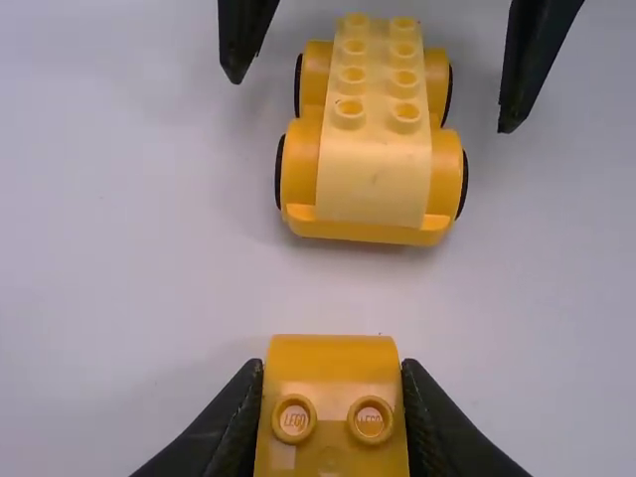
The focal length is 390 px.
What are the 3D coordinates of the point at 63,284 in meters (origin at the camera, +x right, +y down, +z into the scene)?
(-0.087, 0.014, 0.127)

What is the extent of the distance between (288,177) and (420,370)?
6.7cm

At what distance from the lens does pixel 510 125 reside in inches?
5.13

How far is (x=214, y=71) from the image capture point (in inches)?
7.51

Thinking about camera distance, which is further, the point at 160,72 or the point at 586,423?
the point at 160,72

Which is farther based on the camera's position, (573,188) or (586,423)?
(573,188)

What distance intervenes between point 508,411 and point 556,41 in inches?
4.38

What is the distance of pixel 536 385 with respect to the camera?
0.114m

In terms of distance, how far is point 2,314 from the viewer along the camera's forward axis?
122 mm

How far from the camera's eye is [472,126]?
0.568 ft

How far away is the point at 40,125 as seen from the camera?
168 mm

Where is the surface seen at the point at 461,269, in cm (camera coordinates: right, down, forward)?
(4.7, 0.9, 13.4)

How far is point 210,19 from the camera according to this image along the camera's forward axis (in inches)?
8.53

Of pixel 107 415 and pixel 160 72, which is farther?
pixel 160 72

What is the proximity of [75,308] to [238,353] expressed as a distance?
56 mm

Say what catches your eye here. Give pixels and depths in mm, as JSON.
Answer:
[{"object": "yellow car", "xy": [374, 174], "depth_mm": 110}]

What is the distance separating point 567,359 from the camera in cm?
11.8

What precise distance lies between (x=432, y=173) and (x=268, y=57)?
0.418 feet
